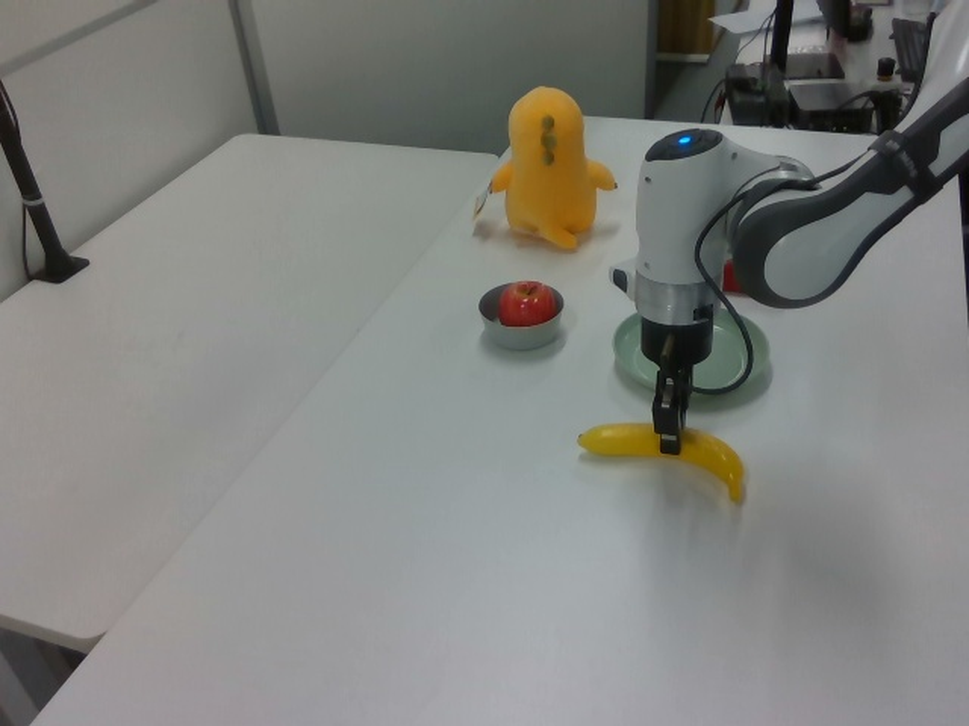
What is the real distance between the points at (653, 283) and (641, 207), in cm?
7.6
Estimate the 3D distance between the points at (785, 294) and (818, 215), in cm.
7.2
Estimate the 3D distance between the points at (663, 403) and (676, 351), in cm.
5.6
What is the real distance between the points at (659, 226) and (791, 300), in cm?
14.3
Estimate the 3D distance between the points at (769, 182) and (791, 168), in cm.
3.8
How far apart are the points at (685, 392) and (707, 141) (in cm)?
27.4
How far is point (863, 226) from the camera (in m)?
0.778
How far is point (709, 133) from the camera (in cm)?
86.2
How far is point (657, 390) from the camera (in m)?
0.998
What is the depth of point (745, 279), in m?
0.821
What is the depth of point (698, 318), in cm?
92.0
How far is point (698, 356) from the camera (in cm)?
95.4
